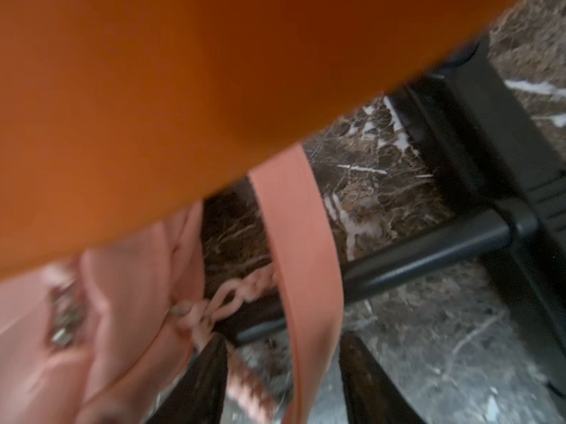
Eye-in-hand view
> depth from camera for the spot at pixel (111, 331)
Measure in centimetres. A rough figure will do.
8 cm
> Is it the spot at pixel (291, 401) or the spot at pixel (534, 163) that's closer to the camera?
the spot at pixel (534, 163)
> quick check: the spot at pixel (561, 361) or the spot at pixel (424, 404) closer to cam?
the spot at pixel (561, 361)
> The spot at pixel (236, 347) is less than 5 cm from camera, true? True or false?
false
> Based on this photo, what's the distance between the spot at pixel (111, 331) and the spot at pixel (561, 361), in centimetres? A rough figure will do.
18 cm
